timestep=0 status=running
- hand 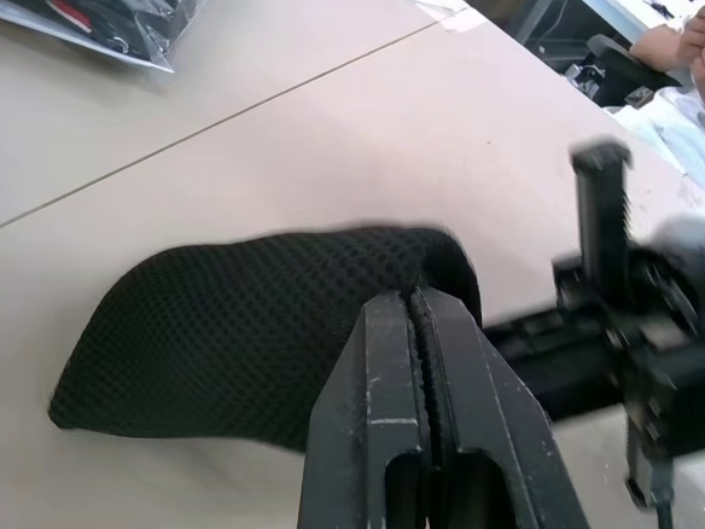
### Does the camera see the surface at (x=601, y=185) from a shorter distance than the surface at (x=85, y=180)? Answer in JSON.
{"estimate": true}

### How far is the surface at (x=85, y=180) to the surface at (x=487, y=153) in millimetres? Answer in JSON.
{"estimate_mm": 276}

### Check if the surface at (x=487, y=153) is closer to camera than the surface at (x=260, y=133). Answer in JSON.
{"estimate": false}

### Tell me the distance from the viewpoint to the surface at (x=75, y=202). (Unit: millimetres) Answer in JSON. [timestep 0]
{"estimate_mm": 209}

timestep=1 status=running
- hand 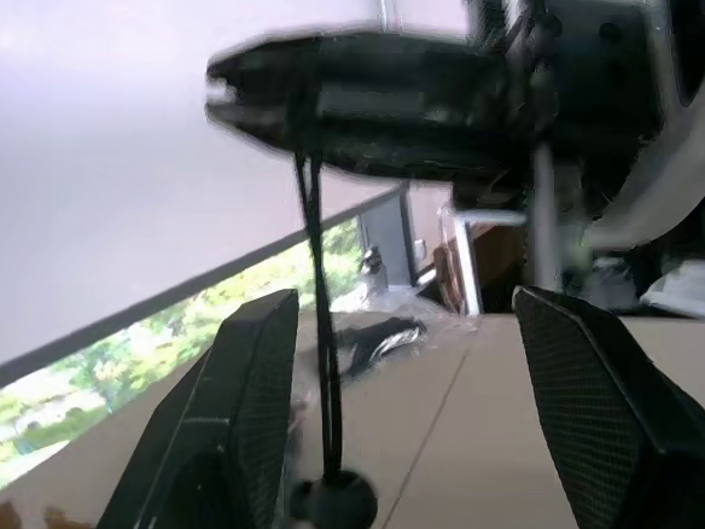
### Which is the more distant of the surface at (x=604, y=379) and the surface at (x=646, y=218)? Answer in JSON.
{"estimate": "surface at (x=646, y=218)"}

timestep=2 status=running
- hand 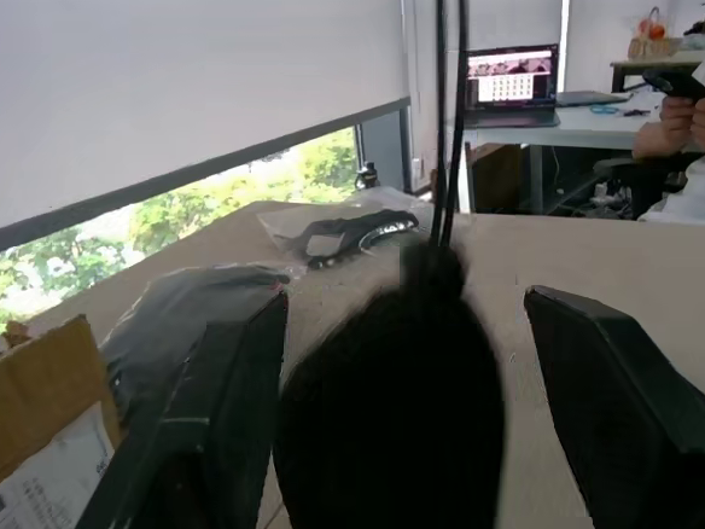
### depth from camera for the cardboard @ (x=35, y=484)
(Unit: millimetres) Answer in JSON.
{"estimate_mm": 201}

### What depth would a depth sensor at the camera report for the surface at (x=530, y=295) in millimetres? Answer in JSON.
{"estimate_mm": 100}

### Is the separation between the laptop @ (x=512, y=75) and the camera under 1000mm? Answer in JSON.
{"estimate": false}

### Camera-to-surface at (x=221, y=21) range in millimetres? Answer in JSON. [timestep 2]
{"estimate_mm": 822}

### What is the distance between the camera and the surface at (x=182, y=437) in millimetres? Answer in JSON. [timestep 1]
{"estimate_mm": 60}

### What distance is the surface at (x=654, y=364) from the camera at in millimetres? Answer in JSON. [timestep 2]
{"estimate_mm": 66}

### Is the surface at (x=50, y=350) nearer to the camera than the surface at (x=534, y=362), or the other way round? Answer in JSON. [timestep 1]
{"estimate": "surface at (x=534, y=362)"}

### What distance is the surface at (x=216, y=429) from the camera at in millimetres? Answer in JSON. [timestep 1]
{"estimate_mm": 61}

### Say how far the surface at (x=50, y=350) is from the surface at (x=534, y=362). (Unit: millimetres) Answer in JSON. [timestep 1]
{"estimate_mm": 661}

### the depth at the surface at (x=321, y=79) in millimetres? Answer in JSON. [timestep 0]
{"estimate_mm": 337}

